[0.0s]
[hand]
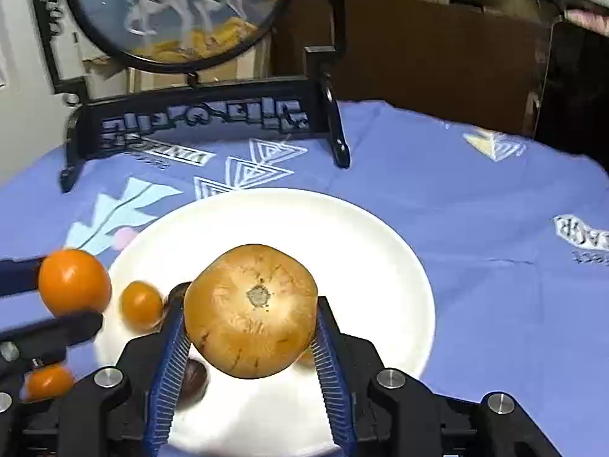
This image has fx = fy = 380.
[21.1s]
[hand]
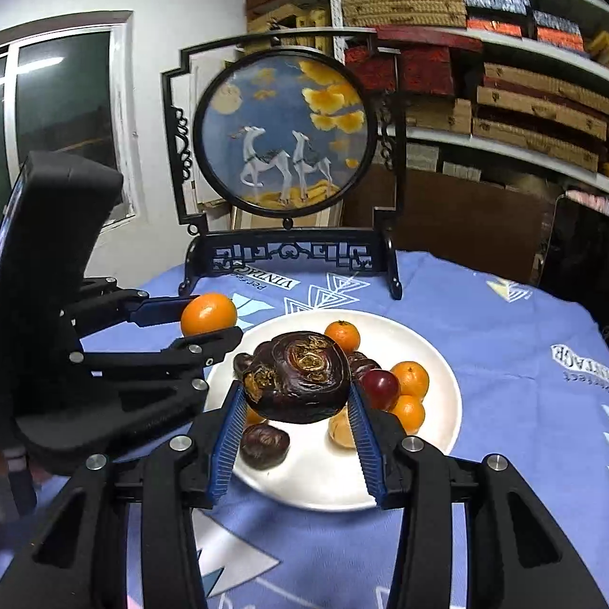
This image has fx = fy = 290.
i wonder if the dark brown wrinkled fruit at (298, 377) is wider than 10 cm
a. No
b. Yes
a. No
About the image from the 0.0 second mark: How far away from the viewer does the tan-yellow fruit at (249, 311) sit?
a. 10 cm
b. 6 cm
a. 10 cm
